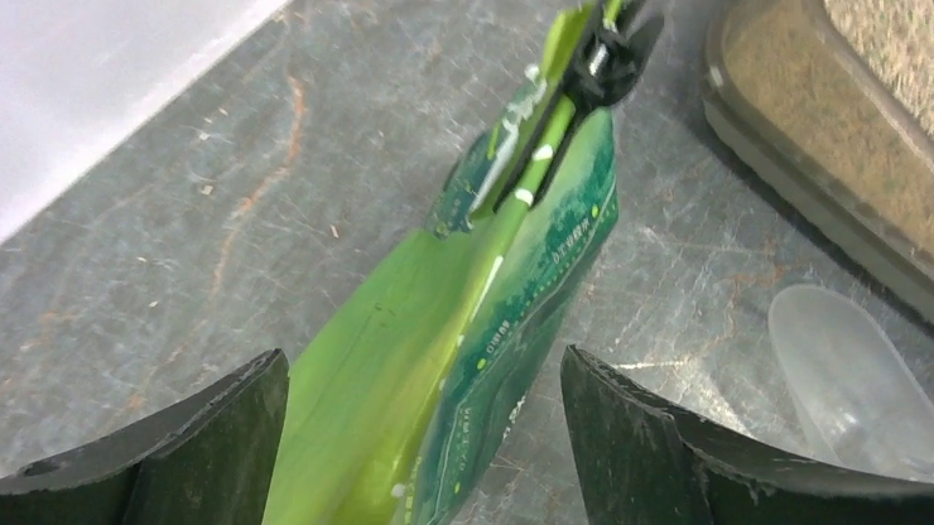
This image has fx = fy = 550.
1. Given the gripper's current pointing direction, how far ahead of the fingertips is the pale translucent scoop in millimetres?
about 74 mm
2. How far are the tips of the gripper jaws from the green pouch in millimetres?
about 6 mm
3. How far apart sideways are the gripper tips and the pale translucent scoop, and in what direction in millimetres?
right: 263 mm
